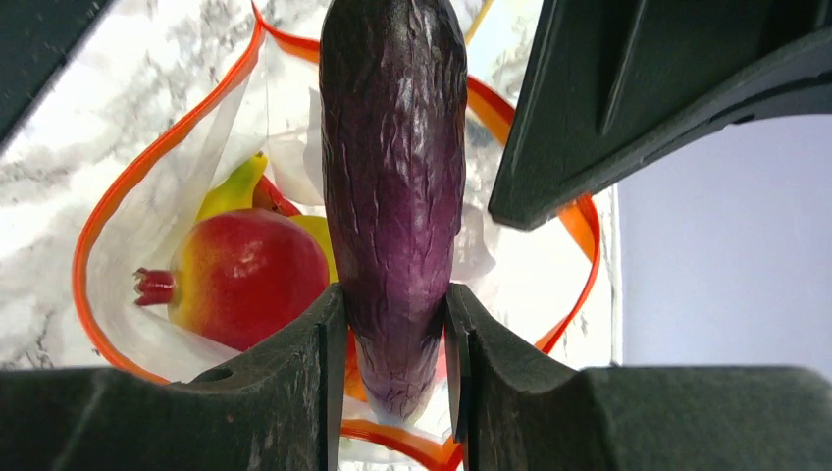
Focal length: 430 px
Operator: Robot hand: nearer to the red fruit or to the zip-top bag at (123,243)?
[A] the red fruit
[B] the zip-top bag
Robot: A
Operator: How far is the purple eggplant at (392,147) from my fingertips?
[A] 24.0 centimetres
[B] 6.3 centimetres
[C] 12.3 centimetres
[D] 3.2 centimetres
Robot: B
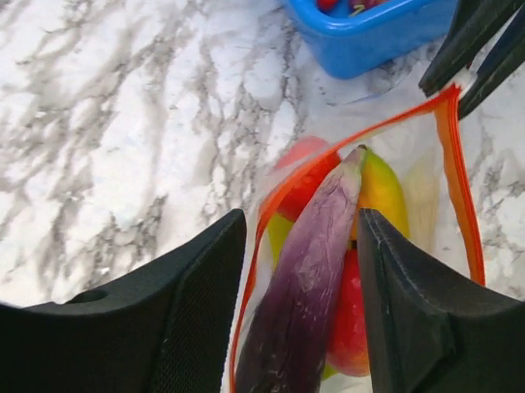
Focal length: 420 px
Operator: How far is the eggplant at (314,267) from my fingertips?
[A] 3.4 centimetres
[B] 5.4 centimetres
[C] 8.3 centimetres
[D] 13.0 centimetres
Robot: B
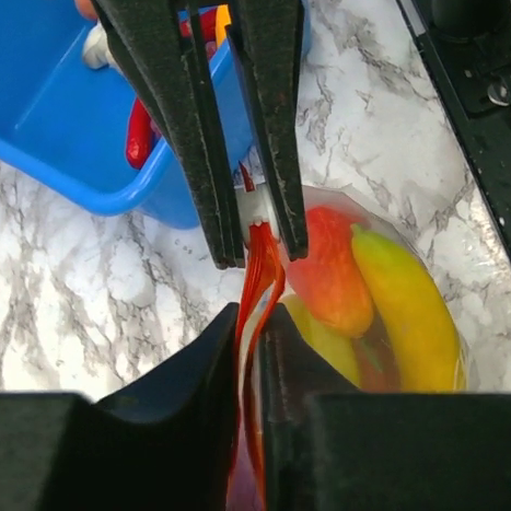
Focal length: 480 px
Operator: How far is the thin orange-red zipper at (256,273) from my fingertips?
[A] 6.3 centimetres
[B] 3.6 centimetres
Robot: B
